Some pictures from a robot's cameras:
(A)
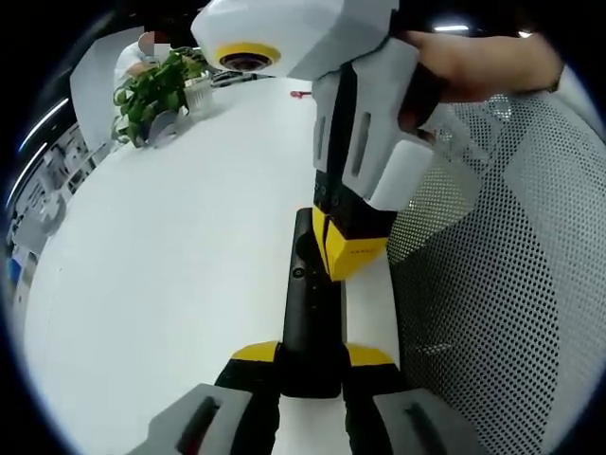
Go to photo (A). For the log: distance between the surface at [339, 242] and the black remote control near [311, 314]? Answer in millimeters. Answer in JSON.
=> {"answer_mm": 54}
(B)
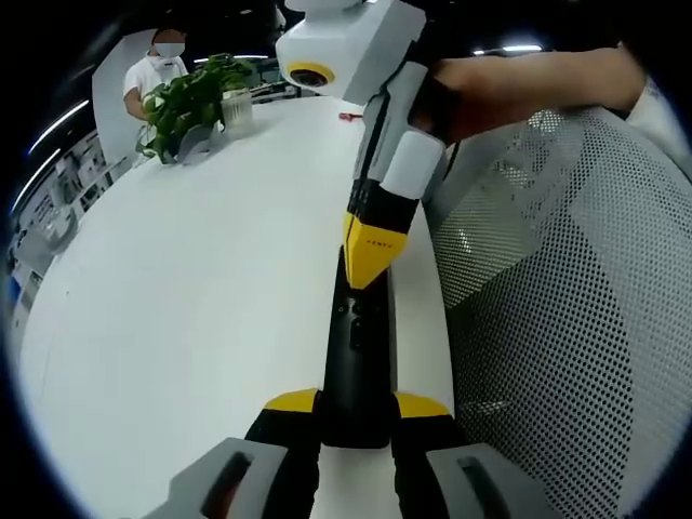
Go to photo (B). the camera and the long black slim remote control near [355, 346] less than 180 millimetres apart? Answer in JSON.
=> {"answer": true}
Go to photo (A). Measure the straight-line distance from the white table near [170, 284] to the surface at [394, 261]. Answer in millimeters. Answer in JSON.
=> {"answer_mm": 214}
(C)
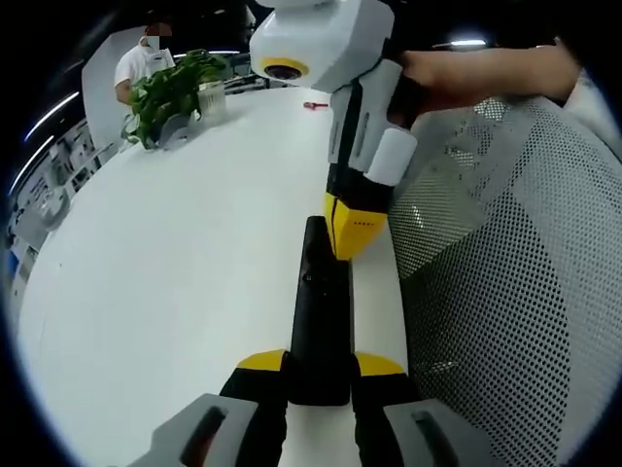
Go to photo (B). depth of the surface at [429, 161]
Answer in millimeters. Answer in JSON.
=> {"answer_mm": 89}
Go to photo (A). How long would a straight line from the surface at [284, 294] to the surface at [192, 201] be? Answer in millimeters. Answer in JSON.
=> {"answer_mm": 174}
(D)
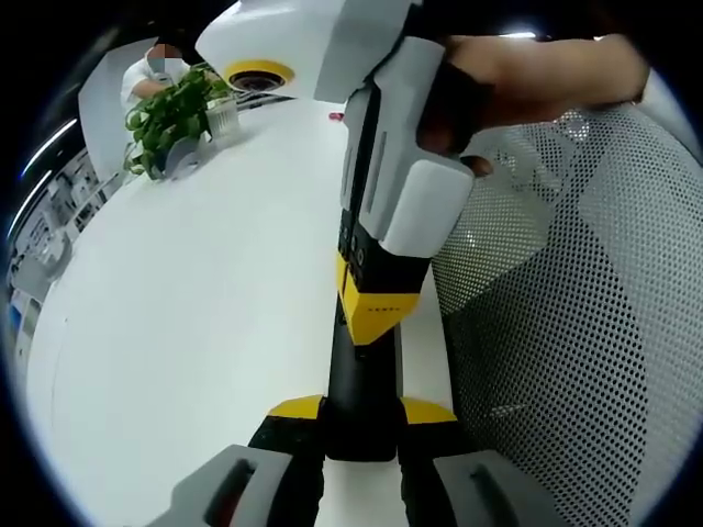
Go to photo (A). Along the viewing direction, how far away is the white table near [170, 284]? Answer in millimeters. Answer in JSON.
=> {"answer_mm": 149}
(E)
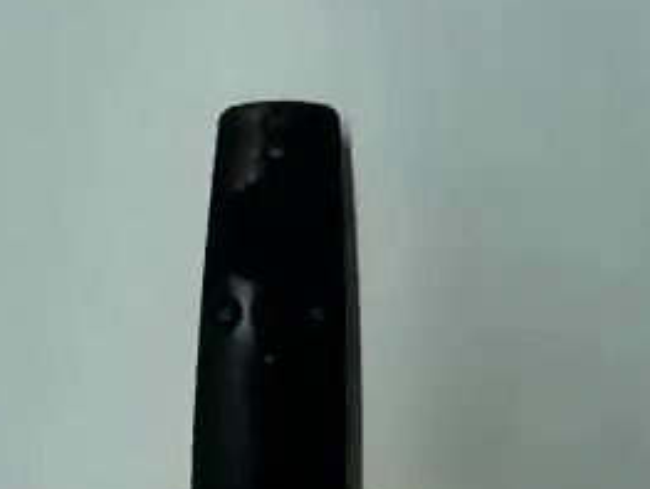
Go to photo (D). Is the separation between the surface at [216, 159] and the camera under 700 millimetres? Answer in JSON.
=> {"answer": true}
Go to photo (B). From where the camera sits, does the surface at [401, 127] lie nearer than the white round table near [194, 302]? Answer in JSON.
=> {"answer": true}
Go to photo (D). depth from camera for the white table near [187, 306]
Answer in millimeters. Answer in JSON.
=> {"answer_mm": 163}
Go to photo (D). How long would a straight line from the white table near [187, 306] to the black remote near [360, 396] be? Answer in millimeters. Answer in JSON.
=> {"answer_mm": 170}
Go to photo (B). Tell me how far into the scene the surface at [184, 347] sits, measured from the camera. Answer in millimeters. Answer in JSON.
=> {"answer_mm": 133}
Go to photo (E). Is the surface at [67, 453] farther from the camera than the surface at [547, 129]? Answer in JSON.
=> {"answer": false}
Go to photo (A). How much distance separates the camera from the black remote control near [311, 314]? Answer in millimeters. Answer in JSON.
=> {"answer_mm": 125}
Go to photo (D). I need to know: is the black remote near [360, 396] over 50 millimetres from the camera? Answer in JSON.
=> {"answer": true}
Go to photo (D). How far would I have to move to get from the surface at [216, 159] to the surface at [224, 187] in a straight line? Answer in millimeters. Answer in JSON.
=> {"answer_mm": 201}
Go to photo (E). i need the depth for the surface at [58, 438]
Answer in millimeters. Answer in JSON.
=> {"answer_mm": 140}
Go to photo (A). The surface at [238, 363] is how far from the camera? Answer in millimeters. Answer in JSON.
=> {"answer_mm": 77}
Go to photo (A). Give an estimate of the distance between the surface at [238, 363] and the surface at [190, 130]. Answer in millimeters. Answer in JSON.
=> {"answer_mm": 573}
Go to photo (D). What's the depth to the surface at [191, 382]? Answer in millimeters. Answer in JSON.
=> {"answer_mm": 123}
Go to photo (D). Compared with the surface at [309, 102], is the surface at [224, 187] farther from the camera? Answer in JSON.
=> {"answer": false}
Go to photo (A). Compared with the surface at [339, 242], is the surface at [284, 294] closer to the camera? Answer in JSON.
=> {"answer": false}
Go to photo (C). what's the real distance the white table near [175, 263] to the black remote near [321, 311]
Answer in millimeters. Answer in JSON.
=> {"answer_mm": 152}
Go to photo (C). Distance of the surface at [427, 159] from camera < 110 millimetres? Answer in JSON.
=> {"answer": false}
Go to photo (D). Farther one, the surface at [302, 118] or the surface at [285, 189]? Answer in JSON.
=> {"answer": "surface at [302, 118]"}
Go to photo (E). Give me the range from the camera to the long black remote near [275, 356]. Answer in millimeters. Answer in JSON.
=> {"answer_mm": 122}
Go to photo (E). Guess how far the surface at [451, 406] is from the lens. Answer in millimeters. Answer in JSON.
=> {"answer_mm": 138}
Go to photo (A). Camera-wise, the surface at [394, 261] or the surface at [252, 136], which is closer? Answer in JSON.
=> {"answer": "surface at [394, 261]"}
